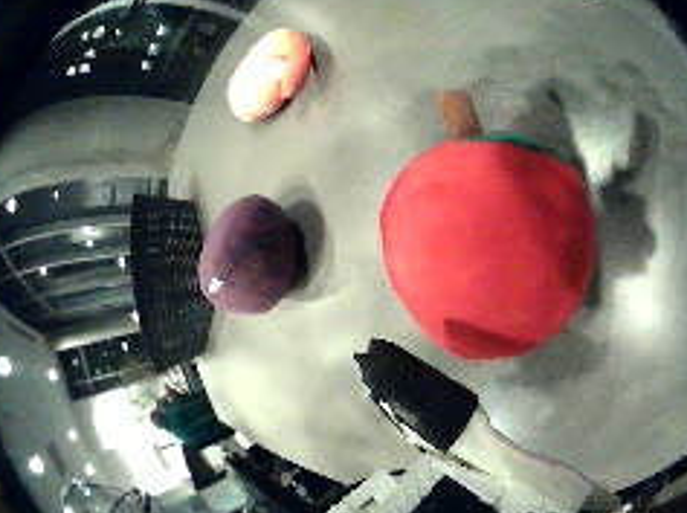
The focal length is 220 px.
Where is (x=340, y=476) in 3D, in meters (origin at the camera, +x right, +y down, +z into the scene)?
(-0.013, 0.261, 0.182)

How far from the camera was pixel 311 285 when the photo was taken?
0.183 meters

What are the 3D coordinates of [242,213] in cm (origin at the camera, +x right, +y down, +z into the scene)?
(-6.9, -3.0, 14.3)

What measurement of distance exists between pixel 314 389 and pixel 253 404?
0.207 meters

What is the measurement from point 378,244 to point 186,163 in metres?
0.646

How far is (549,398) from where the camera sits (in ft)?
0.225

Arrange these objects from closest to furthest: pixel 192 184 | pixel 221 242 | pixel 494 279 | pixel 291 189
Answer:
1. pixel 494 279
2. pixel 221 242
3. pixel 291 189
4. pixel 192 184

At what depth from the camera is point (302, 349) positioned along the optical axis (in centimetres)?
19.7

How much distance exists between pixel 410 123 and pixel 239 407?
53.2cm

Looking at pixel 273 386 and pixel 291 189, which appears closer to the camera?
pixel 291 189

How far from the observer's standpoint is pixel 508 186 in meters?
0.043

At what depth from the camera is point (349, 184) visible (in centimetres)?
15.3

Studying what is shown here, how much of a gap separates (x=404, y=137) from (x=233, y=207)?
4.90 inches

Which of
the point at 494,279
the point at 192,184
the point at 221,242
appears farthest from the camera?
the point at 192,184

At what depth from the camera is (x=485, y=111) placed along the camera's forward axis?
0.091 meters

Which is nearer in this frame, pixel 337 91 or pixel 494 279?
pixel 494 279

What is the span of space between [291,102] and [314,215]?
0.428 feet

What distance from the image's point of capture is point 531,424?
0.236ft

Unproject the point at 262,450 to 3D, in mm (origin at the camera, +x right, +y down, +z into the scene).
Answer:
(-233, 498, 423)

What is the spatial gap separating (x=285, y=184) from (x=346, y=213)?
83 mm

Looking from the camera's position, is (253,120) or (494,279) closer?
(494,279)

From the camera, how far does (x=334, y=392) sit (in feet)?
0.569

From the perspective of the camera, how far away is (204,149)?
1.305 feet
